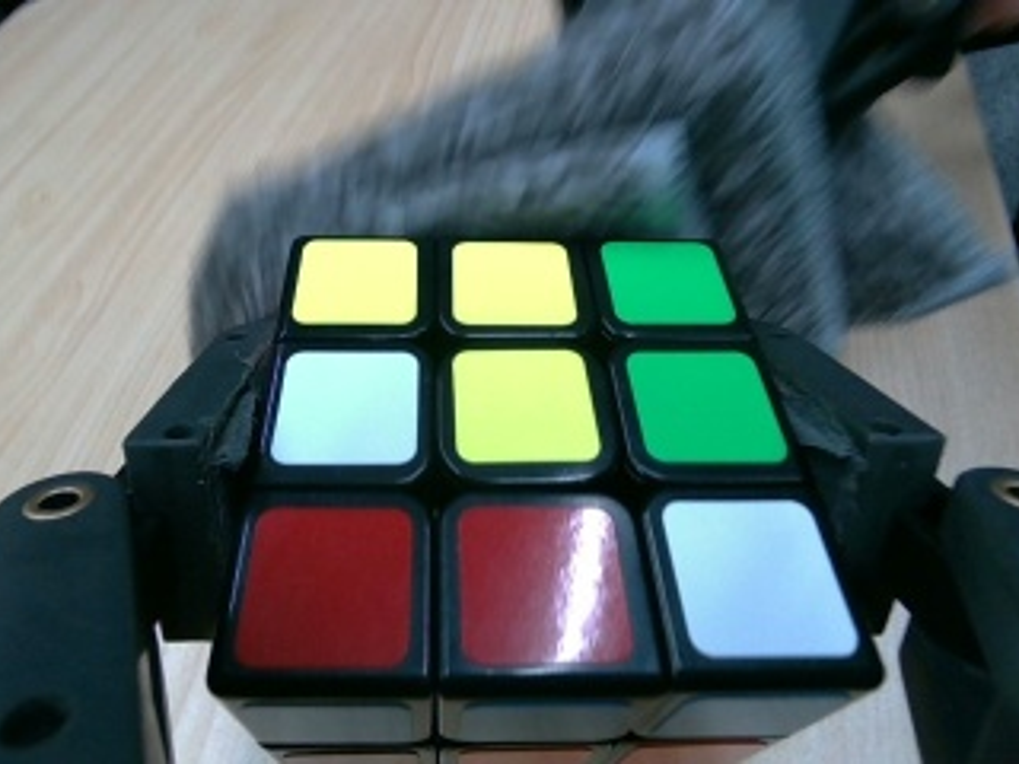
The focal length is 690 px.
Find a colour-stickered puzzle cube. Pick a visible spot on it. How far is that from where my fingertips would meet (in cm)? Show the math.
Where the fingertips would meet: at (517, 394), depth: about 11.2 cm
Colour-stickered puzzle cube: at (536, 574), depth: about 6.4 cm
Ahead = object depth - fingertip depth = 6.4 - 11.2 = -4.8 cm
Right of the fingertips: about -0.2 cm
Down from the fingertips: about 1.6 cm
Distance = sqrt(ahead^2 + right^2 + down^2) = sqrt((-4.8)^2 + (-0.2)^2 + 1.6^2) = 5.1 cm
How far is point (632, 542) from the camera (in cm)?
6.7
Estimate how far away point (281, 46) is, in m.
0.405
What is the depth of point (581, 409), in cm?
7.7
